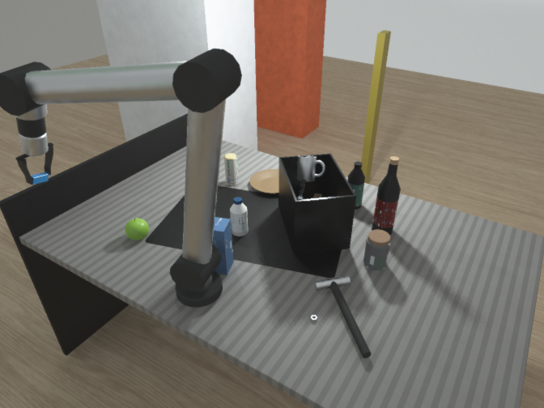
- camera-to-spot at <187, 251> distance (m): 1.2
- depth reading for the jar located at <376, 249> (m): 1.3
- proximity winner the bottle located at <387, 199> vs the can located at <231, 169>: bottle
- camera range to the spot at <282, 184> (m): 1.6
